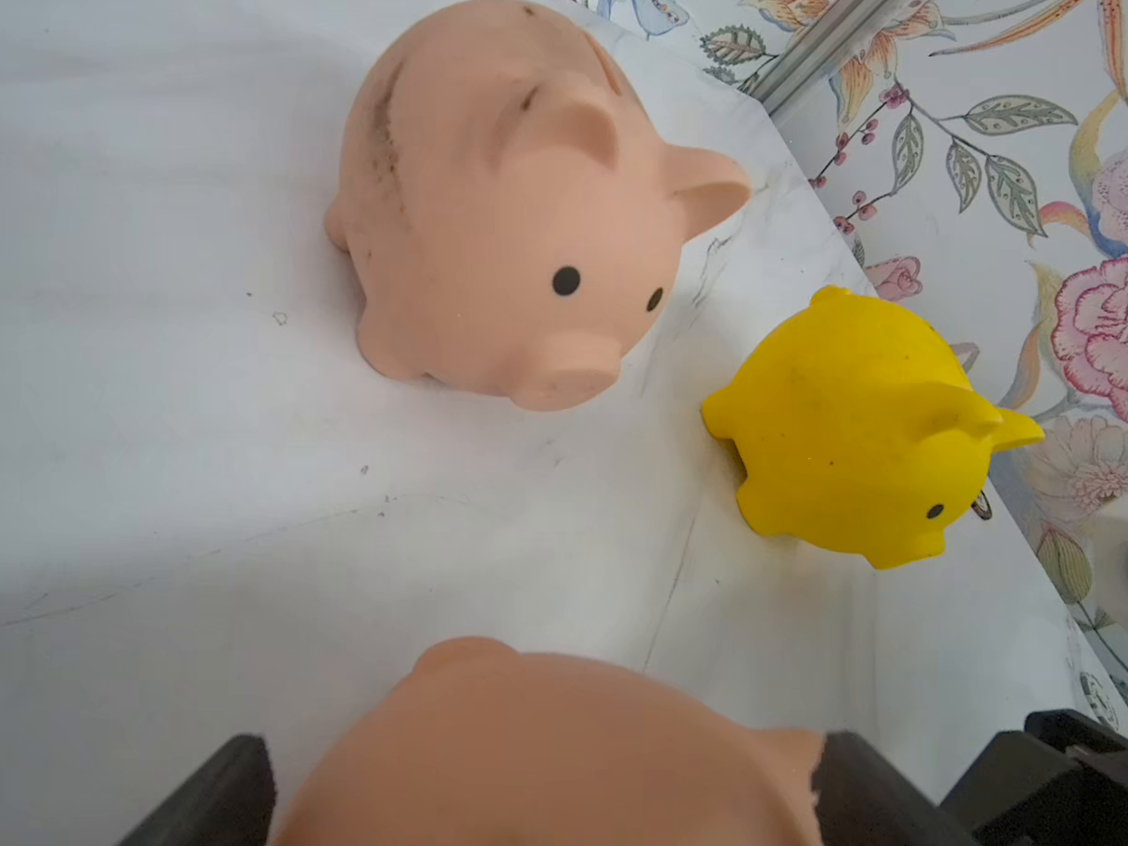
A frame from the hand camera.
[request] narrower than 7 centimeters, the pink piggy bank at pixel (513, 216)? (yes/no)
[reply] No
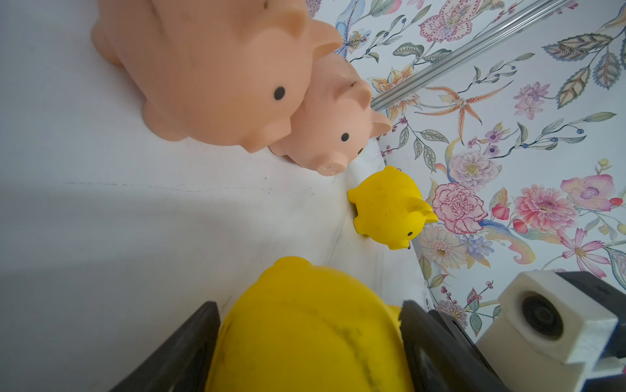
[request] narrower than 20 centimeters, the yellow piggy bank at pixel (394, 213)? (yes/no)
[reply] Yes
